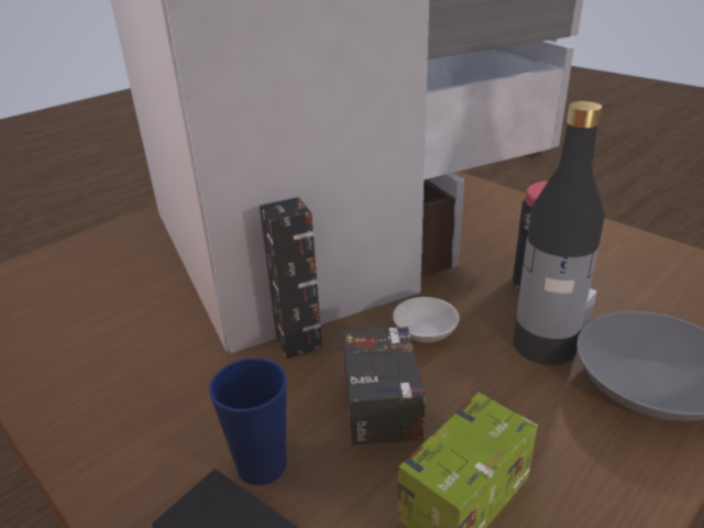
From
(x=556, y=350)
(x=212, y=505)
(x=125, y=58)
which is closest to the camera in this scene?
(x=212, y=505)

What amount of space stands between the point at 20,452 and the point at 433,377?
0.455 m

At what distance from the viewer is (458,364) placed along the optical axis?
0.725 metres

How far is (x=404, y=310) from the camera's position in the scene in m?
0.792

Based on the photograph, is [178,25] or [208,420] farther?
[208,420]

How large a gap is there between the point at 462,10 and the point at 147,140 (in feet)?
1.711

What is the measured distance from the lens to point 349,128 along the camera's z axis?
2.242 ft

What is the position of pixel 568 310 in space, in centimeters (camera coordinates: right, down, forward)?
(24.2, 5.2, 67.6)

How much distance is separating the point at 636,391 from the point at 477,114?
1.257ft

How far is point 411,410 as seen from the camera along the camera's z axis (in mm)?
604

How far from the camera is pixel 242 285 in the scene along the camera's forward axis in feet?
2.356

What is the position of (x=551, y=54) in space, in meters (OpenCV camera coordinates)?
(0.271, -0.284, 0.818)

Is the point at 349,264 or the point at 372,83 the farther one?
the point at 349,264

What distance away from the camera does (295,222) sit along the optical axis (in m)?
0.656

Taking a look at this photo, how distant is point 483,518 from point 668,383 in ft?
0.989

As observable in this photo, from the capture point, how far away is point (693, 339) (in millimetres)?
704

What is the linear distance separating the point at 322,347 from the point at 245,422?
0.795ft

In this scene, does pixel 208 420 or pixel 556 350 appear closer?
pixel 208 420

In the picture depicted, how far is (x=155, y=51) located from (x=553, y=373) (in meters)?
0.575

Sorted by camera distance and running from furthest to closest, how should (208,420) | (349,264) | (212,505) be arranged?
(349,264) → (208,420) → (212,505)

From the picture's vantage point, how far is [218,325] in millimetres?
764

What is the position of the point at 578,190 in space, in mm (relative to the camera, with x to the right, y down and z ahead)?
(230, -75, 615)

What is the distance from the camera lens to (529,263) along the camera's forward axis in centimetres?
67.5
